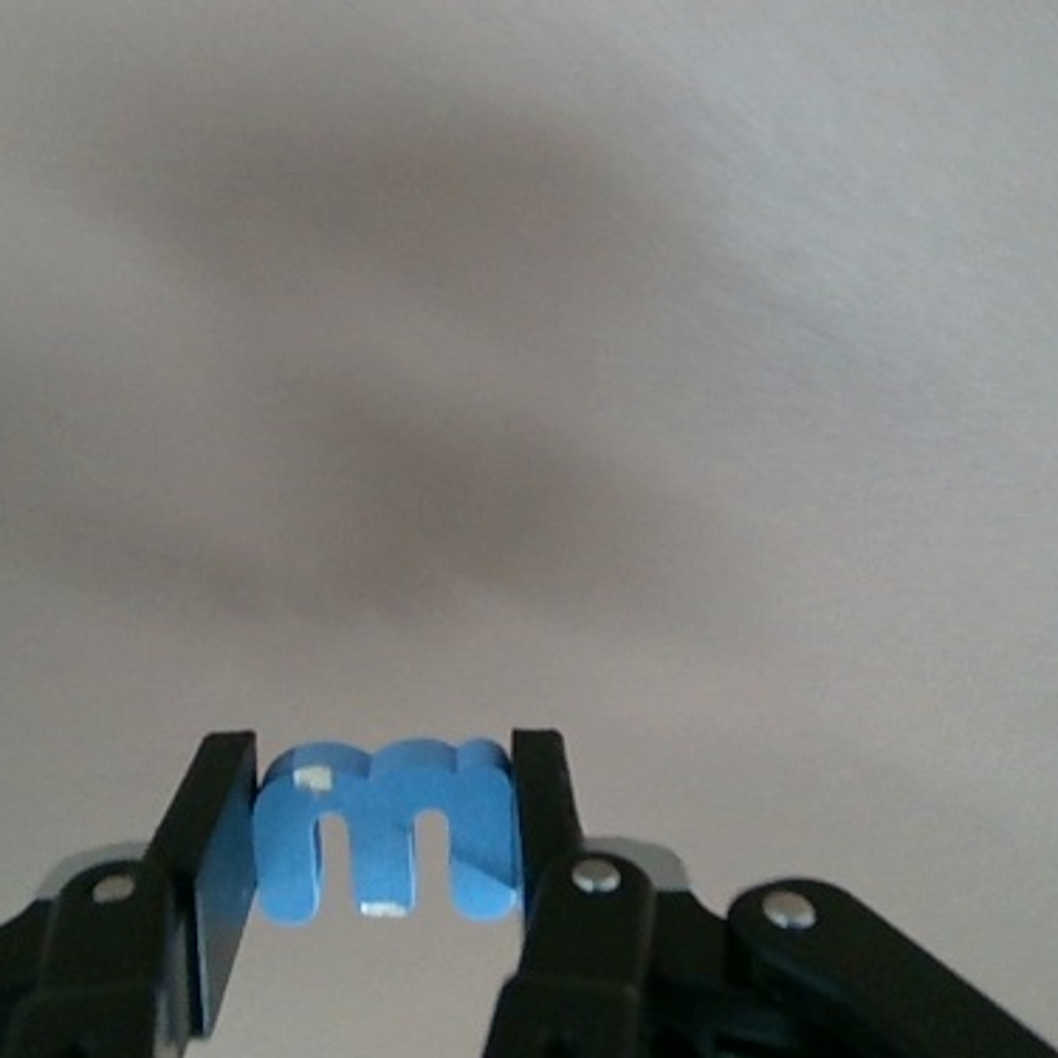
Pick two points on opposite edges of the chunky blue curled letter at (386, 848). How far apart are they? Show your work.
Real size: about 2.3 cm
Opposite edges: (385, 749), (387, 915)
Apparent size = sqrt((387 - 385)^2 + (915 - 749)^2) = 166 px
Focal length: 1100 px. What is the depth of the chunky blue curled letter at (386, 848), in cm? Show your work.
Depth = focal length * real size / apparent size = 1100 * 2.3 / 166 = 15.2 cm
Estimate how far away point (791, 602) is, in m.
0.227
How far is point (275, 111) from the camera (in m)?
0.216
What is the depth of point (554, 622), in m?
0.233
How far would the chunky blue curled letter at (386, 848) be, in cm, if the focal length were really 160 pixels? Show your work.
Depth = focal length * real size / apparent size = 160 * 2.3 / 166 = 2.2 cm
